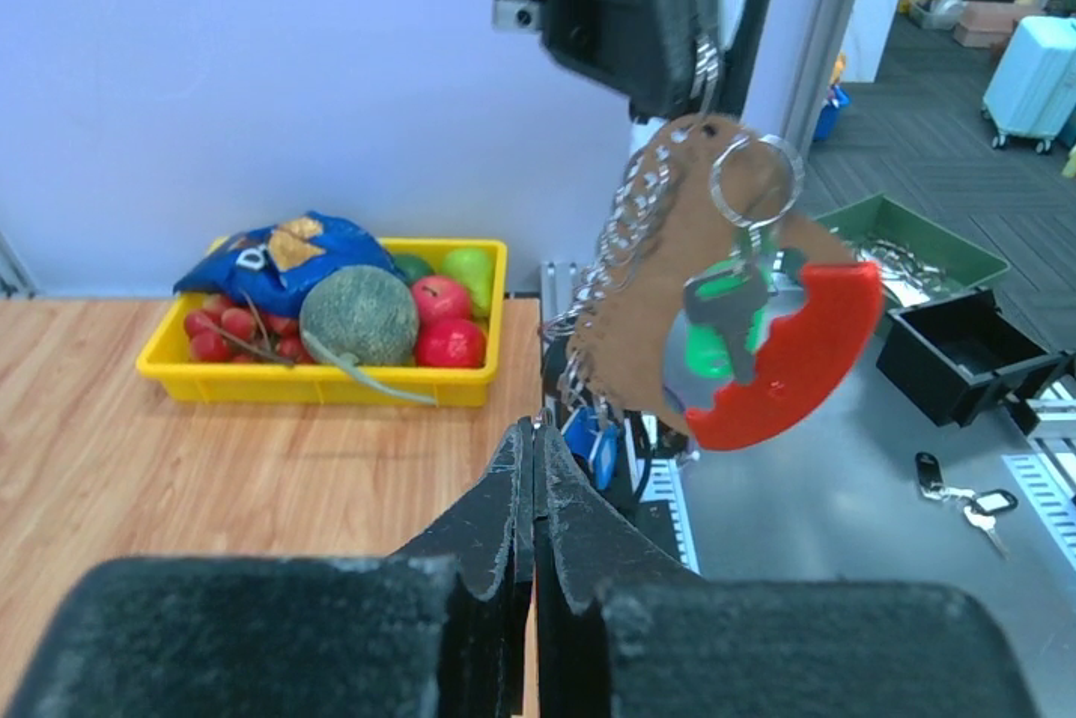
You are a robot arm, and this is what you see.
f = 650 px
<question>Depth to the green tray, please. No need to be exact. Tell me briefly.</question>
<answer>In this image, the depth of the green tray is roughly 37 inches.</answer>
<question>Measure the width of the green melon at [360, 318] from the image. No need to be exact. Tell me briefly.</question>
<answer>Measured across, the green melon at [360, 318] comes to 5 inches.</answer>
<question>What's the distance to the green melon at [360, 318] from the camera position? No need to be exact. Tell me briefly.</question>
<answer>In this image, the depth of the green melon at [360, 318] is roughly 25 inches.</answer>
